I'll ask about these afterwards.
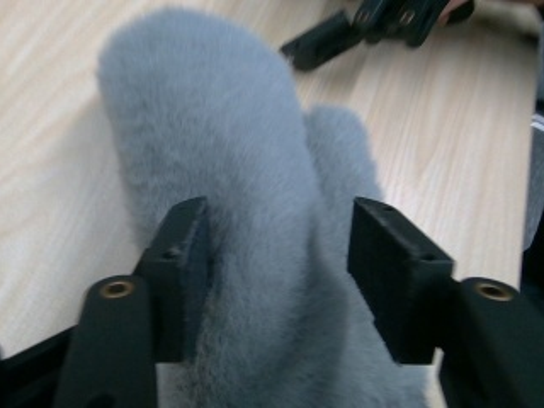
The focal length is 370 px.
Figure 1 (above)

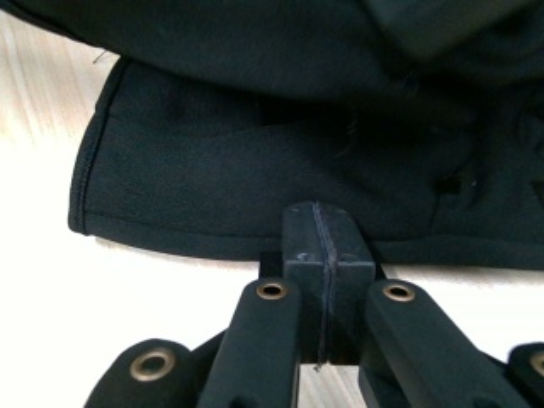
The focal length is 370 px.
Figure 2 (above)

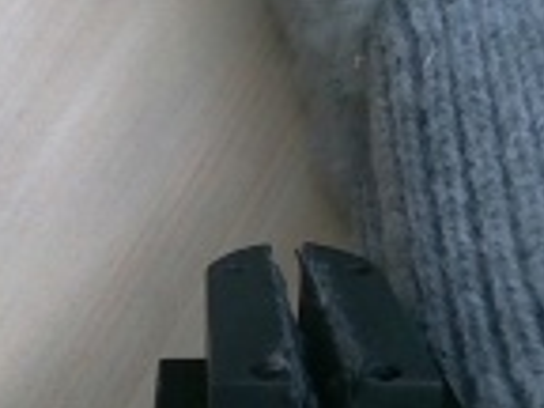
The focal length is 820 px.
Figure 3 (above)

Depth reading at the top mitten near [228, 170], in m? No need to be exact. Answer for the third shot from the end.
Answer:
0.11
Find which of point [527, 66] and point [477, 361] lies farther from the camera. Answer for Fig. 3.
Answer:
point [527, 66]
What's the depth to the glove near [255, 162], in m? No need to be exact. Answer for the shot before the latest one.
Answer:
0.12
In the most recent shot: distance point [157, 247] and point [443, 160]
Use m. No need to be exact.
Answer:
0.06
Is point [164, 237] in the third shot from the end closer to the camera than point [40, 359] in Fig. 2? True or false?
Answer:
True
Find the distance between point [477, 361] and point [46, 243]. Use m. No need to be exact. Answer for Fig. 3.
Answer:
0.09
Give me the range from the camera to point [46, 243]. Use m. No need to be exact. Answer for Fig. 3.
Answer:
0.15
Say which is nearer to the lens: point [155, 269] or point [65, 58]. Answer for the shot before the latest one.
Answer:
point [155, 269]
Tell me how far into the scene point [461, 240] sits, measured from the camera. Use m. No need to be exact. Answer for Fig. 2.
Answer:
0.11
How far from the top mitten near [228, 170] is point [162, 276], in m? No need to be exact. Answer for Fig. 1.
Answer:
0.05
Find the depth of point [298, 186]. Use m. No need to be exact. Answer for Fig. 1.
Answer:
0.12
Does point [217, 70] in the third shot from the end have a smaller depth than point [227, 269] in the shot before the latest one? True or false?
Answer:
False
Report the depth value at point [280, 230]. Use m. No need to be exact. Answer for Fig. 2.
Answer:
0.11
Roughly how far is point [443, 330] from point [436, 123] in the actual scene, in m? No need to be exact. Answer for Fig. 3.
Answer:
0.04
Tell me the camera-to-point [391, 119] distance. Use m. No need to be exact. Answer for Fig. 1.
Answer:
0.23
